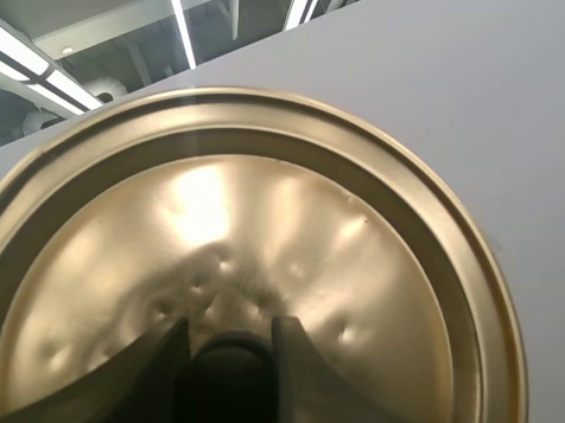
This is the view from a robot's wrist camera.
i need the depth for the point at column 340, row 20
~362 millimeters
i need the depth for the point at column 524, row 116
~357 millimeters
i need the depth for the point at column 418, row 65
~360 millimeters
